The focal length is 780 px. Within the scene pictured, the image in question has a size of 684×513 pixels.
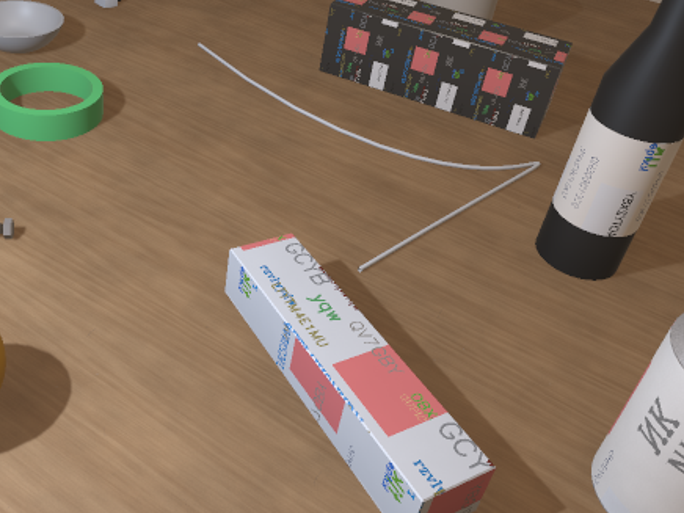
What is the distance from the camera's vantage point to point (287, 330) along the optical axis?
1.452ft

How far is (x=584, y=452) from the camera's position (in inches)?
18.14

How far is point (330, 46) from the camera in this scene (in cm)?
76.1

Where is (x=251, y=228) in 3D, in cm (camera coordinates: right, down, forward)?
(-6.6, -2.0, 56.4)

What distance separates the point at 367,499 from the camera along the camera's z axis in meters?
0.409

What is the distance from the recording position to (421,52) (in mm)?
731

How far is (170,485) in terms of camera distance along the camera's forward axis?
0.391m

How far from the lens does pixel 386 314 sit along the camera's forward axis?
51.9cm

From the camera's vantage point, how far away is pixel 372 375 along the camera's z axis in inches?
16.67

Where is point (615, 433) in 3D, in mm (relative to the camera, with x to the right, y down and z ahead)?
(137, 89, 422)

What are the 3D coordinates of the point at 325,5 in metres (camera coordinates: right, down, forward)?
(-0.020, -0.299, 0.919)

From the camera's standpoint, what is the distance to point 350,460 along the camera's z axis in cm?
41.8

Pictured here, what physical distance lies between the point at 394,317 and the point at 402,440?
0.437ft
